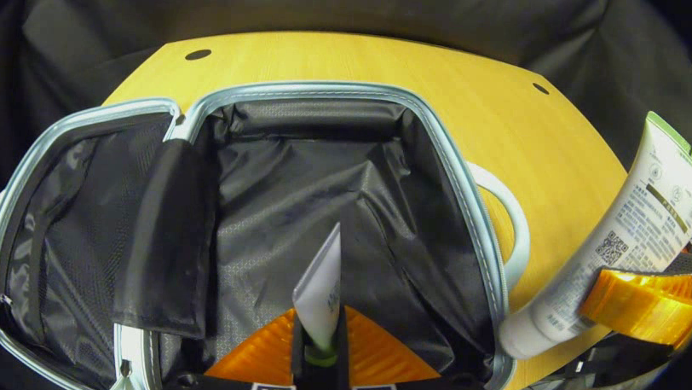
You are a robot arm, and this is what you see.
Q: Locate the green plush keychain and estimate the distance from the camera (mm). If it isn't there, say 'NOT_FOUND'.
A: NOT_FOUND
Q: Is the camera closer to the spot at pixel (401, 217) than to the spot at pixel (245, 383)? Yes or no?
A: No
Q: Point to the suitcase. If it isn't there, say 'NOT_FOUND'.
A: (258, 232)
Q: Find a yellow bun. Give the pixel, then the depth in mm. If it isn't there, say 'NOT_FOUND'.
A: NOT_FOUND
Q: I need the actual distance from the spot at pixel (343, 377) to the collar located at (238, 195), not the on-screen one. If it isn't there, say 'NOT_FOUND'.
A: NOT_FOUND
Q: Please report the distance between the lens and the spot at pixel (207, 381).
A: The spot at pixel (207, 381) sits 57 mm from the camera.
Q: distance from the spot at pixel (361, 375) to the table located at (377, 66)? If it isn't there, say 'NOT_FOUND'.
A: The vector from the spot at pixel (361, 375) to the table located at (377, 66) has a length of 521 mm.
